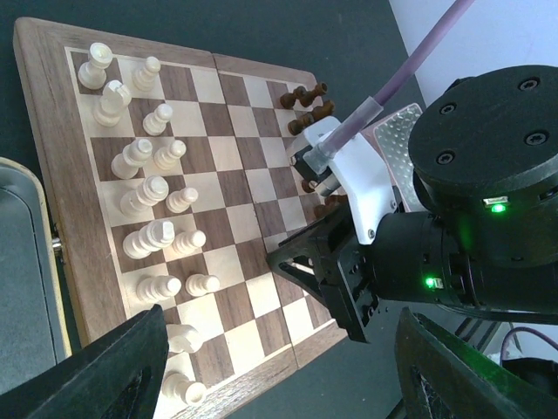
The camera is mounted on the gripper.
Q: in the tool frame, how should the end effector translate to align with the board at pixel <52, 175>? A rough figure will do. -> left: 14 cm / up: 0 cm
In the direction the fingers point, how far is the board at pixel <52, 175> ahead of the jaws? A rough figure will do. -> 12 cm
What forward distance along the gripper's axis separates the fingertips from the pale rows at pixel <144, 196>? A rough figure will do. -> 11 cm
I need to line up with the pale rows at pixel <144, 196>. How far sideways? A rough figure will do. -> left: 8 cm
